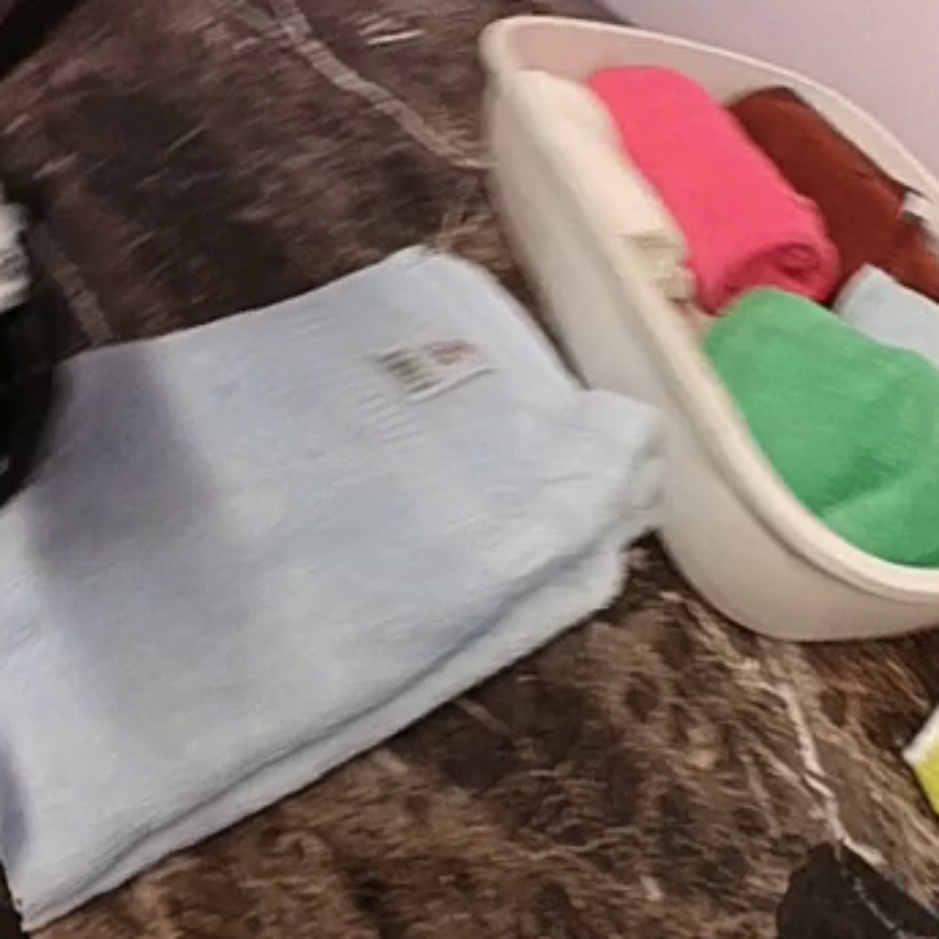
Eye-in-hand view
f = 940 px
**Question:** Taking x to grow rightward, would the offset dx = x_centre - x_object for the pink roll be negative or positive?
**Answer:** negative

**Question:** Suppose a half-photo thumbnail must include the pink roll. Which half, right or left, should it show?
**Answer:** right

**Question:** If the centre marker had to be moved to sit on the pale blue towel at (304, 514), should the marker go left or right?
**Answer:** left

